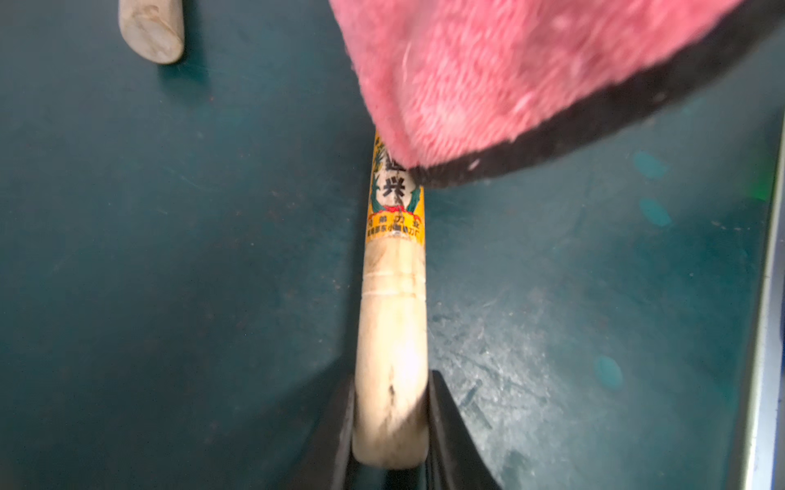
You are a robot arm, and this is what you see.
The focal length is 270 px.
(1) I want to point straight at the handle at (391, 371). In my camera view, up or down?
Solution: It has to go up to point at the handle at (391, 371).
